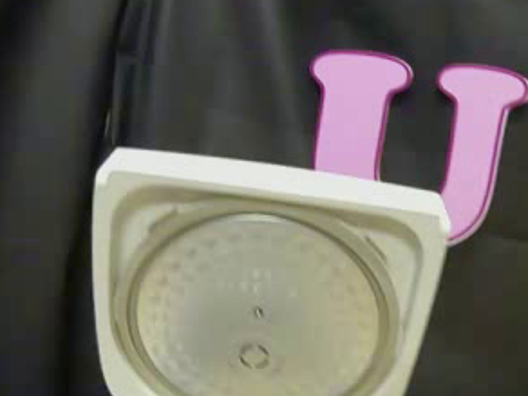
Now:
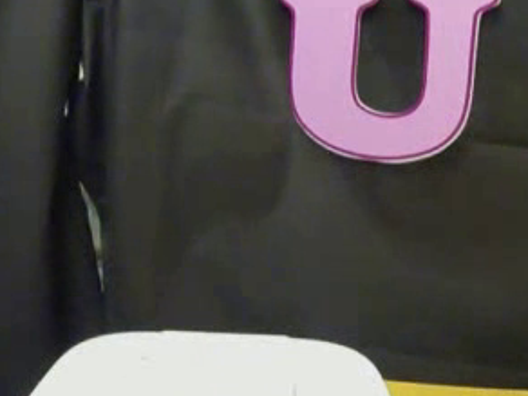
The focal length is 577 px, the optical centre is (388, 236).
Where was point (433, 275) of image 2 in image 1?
[438, 359]
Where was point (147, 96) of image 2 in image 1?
hidden
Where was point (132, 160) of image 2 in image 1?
hidden
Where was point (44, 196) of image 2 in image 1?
[60, 251]
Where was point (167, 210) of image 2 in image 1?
hidden
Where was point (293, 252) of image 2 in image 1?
hidden
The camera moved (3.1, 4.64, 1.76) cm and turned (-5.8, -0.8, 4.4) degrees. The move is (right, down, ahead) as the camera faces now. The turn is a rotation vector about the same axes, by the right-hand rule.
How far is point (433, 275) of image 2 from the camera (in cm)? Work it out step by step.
In image 1: (438, 359)
Lens distortion: too large to triangulate
Estimated depth ≈ 77.0 cm
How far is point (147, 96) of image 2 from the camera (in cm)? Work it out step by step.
In image 1: hidden, so can't triangulate
Estimated depth ≈ 71.2 cm
